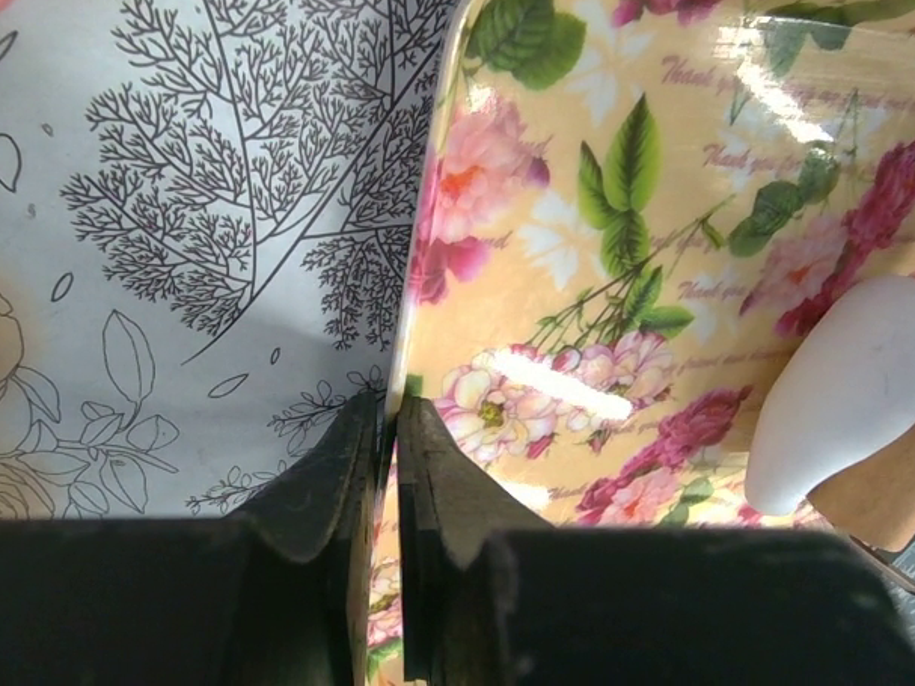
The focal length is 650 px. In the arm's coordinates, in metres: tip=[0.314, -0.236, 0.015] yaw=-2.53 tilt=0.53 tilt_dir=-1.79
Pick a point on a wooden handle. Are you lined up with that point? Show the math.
Wooden handle: at (879, 498)
Where the gripper would land: (389, 409)
Offset right in the picture ≈ 0.147 m
Offset up in the picture ≈ -0.052 m
Picture right, in the arm's axes = (cos(yaw), sin(yaw)) = (cos(-2.53), sin(-2.53)) = (-0.819, -0.574)
Picture up, in the arm's axes = (-sin(yaw), cos(yaw)) = (0.574, -0.819)
Move = offset right × picture right + offset up × picture up = 0.147 × (-0.819, -0.574) + (-0.052) × (0.574, -0.819) = (-0.150, -0.042) m
New position = tip + move = (0.314, -0.236) + (-0.150, -0.042) = (0.164, -0.278) m
Length of the move = √((-0.150)² + (-0.042)²) = 0.156 m
Lined up (within 0.02 m)? 0.156 ≥ 0.02, so no
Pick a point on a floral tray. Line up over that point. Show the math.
Floral tray: at (733, 134)
Where the gripper would land: (389, 409)
Offset right in the picture ≈ 0.084 m
Offset up in the picture ≈ 0.056 m
Picture right, in the arm's axes = (cos(yaw), sin(yaw)) = (cos(-2.53), sin(-2.53)) = (-0.819, -0.574)
Picture up, in the arm's axes = (-sin(yaw), cos(yaw)) = (0.574, -0.819)
Move = offset right × picture right + offset up × picture up = 0.084 × (-0.819, -0.574) + 0.056 × (0.574, -0.819) = (-0.037, -0.094) m
New position = tip + move = (0.314, -0.236) + (-0.037, -0.094) = (0.277, -0.330) m
Length of the move = √((-0.037)² + (-0.094)²) = 0.101 m
Lined up already (within 0.02 m)? 0.101 ≥ 0.02, so no
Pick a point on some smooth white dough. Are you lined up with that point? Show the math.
Smooth white dough: at (861, 380)
Where the gripper would land: (389, 409)
Offset right in the picture ≈ 0.133 m
Offset up in the picture ≈ -0.011 m, after correcting for the viewing angle (in raw pixels, the point is above the landing spot)
Picture right, in the arm's axes = (cos(yaw), sin(yaw)) = (cos(-2.53), sin(-2.53)) = (-0.819, -0.574)
Picture up, in the arm's axes = (-sin(yaw), cos(yaw)) = (0.574, -0.819)
Move = offset right × picture right + offset up × picture up = 0.133 × (-0.819, -0.574) + (-0.011) × (0.574, -0.819) = (-0.115, -0.067) m
New position = tip + move = (0.314, -0.236) + (-0.115, -0.067) = (0.199, -0.303) m
Length of the move = √((-0.115)² + (-0.067)²) = 0.133 m
Lined up (within 0.02 m)? 0.133 ≥ 0.02, so no
